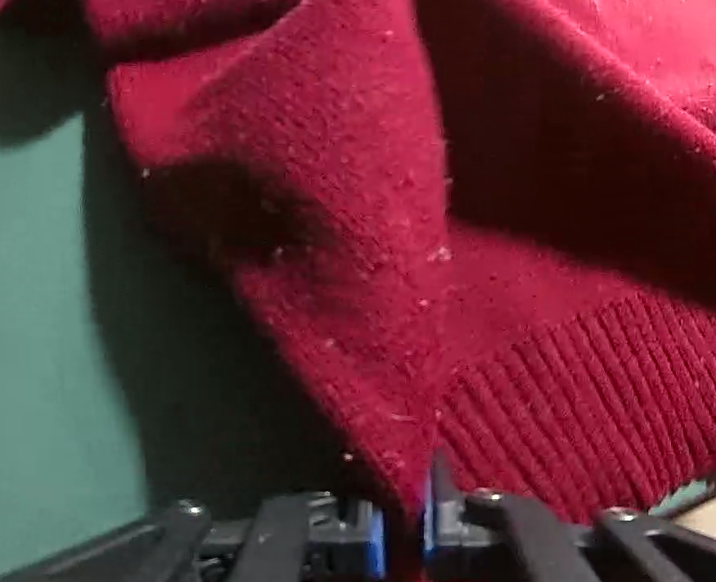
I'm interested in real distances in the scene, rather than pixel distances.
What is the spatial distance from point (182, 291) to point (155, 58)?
0.300 feet

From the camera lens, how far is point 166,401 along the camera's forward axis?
0.168m

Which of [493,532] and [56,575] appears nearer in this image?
[56,575]

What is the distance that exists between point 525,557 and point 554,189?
0.137 meters

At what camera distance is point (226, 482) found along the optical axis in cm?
16.2

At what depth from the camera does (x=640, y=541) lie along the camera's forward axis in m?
0.080

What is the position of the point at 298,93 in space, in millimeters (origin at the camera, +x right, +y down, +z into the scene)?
(-15, -46, 137)

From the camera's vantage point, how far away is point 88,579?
78 mm

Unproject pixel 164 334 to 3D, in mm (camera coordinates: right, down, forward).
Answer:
(-58, 13, 176)

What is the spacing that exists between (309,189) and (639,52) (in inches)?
8.95

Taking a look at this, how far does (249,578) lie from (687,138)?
17.8 centimetres

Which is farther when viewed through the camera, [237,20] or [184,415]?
[237,20]

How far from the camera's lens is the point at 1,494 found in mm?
146

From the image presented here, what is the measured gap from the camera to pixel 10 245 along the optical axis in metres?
0.176

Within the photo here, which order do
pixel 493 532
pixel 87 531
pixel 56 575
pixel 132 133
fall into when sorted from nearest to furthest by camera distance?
pixel 56 575
pixel 493 532
pixel 87 531
pixel 132 133

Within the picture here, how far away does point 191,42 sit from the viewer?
0.210 metres

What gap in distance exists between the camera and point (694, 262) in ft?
0.609

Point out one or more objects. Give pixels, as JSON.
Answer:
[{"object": "dark red sweater", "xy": [488, 119]}]
